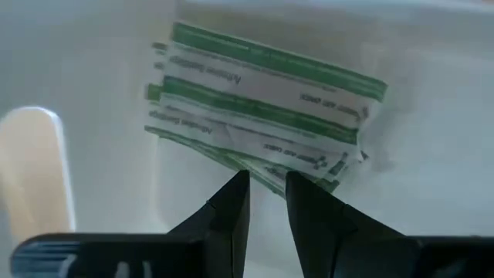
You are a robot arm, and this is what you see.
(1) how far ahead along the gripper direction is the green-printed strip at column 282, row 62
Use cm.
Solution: 1.6 cm
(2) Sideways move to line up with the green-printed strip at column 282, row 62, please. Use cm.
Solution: right by 0.4 cm
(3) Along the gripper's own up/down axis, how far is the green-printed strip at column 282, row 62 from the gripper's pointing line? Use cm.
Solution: up by 5.1 cm
